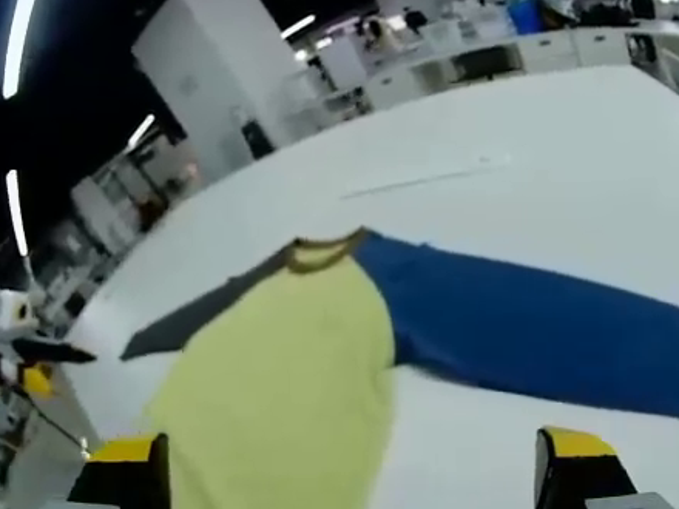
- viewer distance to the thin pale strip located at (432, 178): 0.49 meters
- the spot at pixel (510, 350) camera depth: 0.21 meters
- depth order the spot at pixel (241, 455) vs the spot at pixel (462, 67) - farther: the spot at pixel (462, 67)
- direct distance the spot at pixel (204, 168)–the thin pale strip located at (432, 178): 3.47 meters
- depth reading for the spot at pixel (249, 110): 2.73 meters
